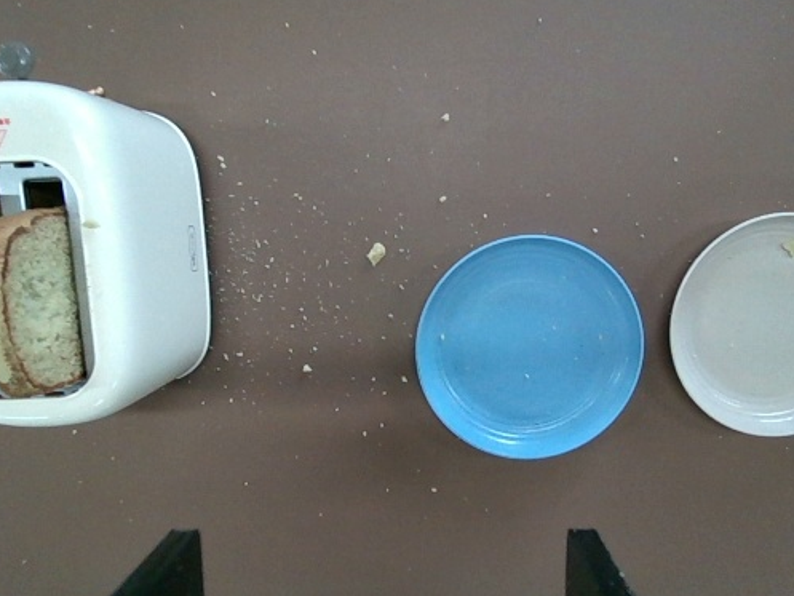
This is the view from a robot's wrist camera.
Give your best guess for how wide the blue plate is. No need to be exact.
20 cm

